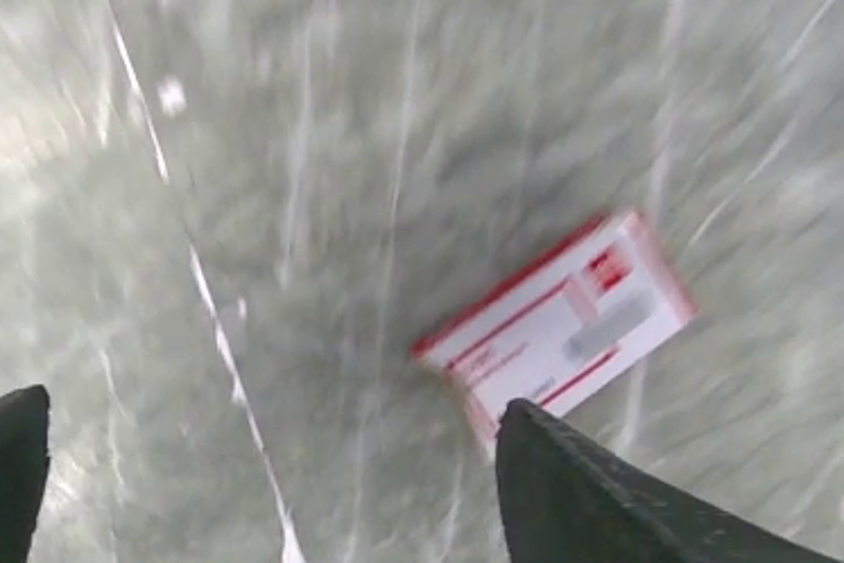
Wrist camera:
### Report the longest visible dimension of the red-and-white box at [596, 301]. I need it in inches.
2.7 inches.

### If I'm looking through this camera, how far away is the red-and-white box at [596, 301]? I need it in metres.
0.249 metres.

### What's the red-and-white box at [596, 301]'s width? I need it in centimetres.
4.2 centimetres.

